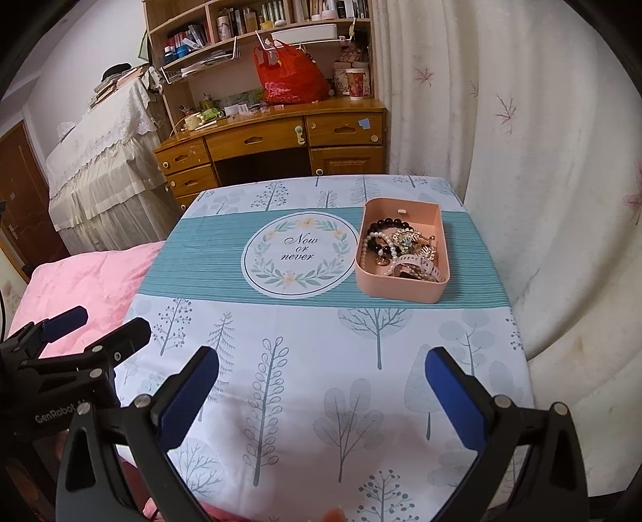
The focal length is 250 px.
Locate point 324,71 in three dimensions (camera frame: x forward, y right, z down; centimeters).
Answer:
(106.4, 1.1, -119.5)

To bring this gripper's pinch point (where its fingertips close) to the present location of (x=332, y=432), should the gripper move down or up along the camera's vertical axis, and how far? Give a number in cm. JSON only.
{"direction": "down", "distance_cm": 13.5}

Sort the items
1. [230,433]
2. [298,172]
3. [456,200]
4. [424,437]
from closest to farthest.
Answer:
1. [424,437]
2. [230,433]
3. [456,200]
4. [298,172]

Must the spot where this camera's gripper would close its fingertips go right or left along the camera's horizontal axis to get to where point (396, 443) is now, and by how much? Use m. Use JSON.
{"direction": "right", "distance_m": 0.080}

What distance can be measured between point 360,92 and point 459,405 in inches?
51.60

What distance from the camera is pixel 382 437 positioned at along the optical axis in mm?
220

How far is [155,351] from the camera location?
314mm

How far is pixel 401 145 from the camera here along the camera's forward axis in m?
0.701

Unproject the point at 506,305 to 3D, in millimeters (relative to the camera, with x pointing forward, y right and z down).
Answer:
(298, 282, 45)

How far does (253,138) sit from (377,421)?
3.815ft

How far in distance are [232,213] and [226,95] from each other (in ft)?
4.312

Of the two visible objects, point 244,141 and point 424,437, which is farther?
point 244,141

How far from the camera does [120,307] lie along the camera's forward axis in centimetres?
55.1

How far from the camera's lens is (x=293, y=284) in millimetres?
371

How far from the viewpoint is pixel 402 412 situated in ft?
0.773

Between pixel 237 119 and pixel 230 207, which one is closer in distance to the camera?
pixel 230 207

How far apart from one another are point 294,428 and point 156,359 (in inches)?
9.46

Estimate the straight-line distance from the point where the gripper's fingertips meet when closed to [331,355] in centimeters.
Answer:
17.6

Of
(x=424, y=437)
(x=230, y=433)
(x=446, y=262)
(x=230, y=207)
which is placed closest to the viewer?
(x=424, y=437)

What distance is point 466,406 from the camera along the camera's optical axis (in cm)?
7.0

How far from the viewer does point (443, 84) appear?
440mm

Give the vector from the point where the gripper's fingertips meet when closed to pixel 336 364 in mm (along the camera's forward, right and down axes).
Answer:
(156, 17, 70)

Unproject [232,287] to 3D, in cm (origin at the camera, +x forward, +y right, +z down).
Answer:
(38.2, -14.6, 1.8)

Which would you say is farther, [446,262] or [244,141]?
[244,141]

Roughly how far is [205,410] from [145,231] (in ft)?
4.919

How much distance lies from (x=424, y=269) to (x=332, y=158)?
937 mm

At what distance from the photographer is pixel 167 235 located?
1.304 metres
